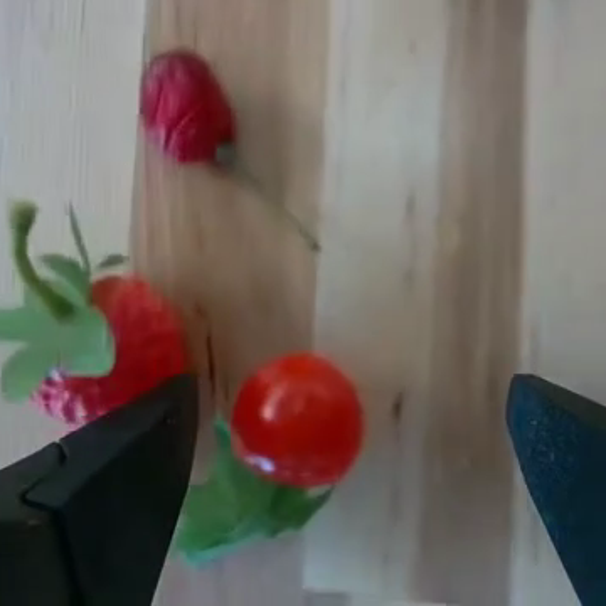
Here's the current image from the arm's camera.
Seen from the wrist camera, the smaller dark red berry is offset from the fingertips by 1.4 in to the left.
Compared with the fingertips, the strawberry sits off to the side by 1.9 in to the left.
The small red tomato is located 0.6 in from the end effector's fingertips.
The end-effector-frame vertical offset from the gripper line to the strawberry comes out to 0.5 in up.
Aligning the fingers with the smaller dark red berry, as seen in the wrist camera, takes a vertical move of 2.2 in up.
